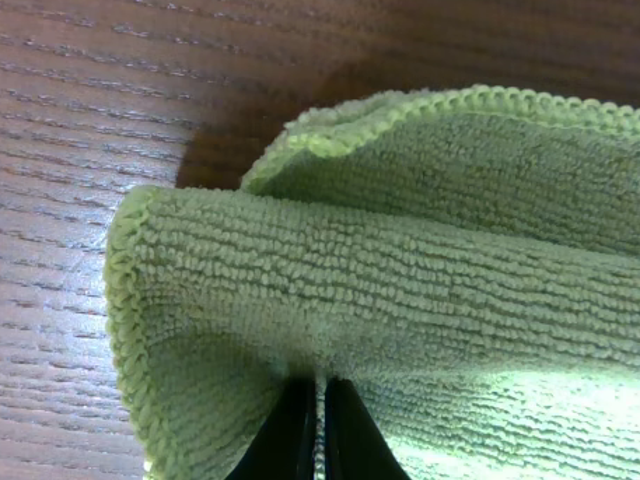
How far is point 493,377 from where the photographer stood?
0.09 meters

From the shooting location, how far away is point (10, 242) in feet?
0.27

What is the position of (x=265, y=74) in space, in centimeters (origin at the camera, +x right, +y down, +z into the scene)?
(-0.9, -2.8, 7.7)

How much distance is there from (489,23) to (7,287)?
100 mm

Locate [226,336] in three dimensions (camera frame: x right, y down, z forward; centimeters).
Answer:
(-1.7, 1.8, 8.2)

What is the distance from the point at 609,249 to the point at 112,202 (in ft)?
0.31

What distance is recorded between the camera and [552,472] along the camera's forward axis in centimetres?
10.0

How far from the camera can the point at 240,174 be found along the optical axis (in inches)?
3.23

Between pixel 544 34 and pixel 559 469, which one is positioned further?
pixel 559 469

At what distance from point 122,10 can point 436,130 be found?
0.06 m

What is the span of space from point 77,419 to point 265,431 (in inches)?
2.08

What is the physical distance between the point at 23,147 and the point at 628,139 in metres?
0.11

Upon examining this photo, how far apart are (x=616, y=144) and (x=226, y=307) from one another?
0.07 m

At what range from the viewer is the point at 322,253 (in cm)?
7.9

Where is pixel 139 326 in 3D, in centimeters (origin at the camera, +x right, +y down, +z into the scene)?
(-3.1, 1.5, 7.8)

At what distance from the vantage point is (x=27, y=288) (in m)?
0.09

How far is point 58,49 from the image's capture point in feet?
0.24

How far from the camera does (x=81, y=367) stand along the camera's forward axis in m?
0.09

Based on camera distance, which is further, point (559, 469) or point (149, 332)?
point (559, 469)

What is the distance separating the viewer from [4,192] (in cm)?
8.0
